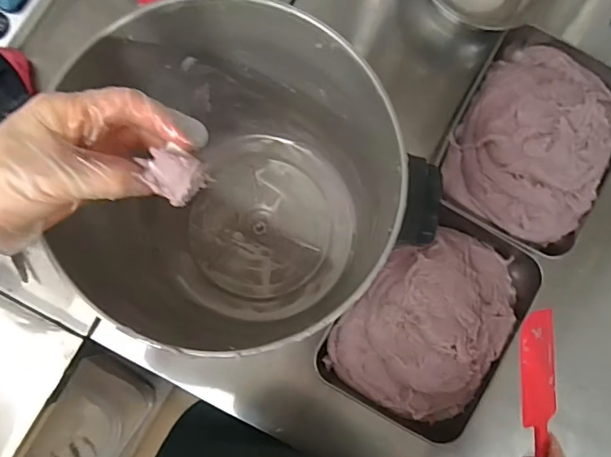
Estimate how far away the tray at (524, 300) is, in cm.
57.8
